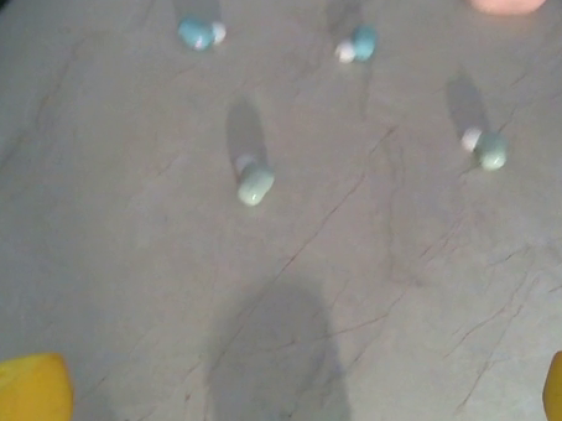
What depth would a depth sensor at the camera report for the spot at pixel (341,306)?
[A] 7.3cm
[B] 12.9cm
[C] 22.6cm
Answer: C
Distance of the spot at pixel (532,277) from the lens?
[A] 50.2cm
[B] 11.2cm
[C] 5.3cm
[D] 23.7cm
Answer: D
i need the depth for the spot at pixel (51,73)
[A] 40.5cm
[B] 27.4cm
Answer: B
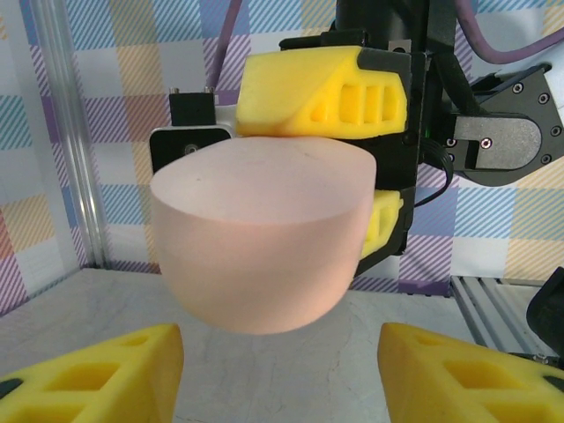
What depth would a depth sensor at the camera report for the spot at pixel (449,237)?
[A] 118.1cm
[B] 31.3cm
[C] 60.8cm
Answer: C
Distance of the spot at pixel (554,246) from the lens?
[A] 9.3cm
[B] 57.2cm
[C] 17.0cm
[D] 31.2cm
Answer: B
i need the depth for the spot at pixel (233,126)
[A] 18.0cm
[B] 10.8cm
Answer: A
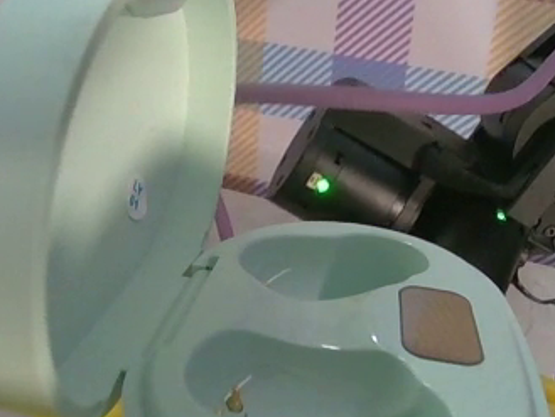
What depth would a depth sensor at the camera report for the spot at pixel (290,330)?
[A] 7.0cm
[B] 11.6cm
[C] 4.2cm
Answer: A
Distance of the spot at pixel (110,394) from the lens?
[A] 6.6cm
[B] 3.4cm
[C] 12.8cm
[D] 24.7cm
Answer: A
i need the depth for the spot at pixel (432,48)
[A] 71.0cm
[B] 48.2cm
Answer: A
